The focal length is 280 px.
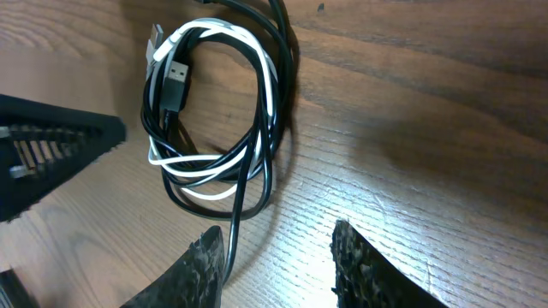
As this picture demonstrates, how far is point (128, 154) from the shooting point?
9.60 inches

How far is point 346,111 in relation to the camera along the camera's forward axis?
0.435 ft

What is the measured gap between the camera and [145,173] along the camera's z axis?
9.10 inches

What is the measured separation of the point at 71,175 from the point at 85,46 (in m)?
0.18

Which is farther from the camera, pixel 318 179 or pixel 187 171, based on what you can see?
pixel 187 171

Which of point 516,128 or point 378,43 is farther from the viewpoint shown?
point 378,43

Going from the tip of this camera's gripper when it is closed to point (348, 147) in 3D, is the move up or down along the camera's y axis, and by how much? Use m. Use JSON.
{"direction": "up", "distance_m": 0.037}

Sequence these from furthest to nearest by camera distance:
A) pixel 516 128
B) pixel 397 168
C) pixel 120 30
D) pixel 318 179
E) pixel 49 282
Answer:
pixel 49 282 → pixel 120 30 → pixel 318 179 → pixel 397 168 → pixel 516 128

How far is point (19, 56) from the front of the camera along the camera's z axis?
1.267ft

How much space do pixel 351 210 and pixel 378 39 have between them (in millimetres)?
79

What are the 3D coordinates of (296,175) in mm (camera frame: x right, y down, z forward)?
(14, 12, 150)

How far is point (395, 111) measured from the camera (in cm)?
12.1

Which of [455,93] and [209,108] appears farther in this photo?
[209,108]

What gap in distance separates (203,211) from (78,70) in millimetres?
222

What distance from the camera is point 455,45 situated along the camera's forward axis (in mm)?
107

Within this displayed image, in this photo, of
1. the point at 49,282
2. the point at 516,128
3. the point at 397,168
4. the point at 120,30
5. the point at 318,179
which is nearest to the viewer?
the point at 516,128

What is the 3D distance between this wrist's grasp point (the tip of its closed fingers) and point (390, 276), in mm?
42

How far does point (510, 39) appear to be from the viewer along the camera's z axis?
0.10 metres

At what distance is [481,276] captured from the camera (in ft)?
0.35

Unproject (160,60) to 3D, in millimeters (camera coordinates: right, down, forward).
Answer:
(-75, -62, 186)

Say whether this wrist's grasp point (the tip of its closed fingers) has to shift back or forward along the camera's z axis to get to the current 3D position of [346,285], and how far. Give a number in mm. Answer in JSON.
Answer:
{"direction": "back", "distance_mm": 19}

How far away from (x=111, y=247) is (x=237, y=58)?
22.9 centimetres

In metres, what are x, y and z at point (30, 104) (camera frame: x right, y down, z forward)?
(-0.131, -0.026, 0.149)

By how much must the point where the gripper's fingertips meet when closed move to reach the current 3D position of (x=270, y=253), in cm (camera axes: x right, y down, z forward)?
(-0.1, 2.5, 6.9)

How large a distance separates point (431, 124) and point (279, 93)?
0.237 ft

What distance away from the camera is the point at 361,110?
5.06 inches
